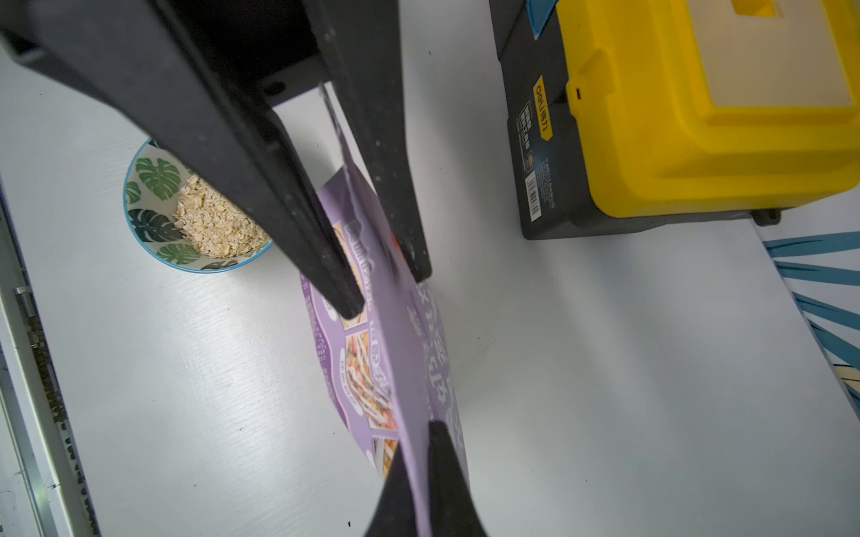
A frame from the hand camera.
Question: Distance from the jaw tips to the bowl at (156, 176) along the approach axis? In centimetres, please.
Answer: 18.0 centimetres

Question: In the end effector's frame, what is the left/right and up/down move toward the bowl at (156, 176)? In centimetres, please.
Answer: Left: 21.4 centimetres; up: 3.9 centimetres

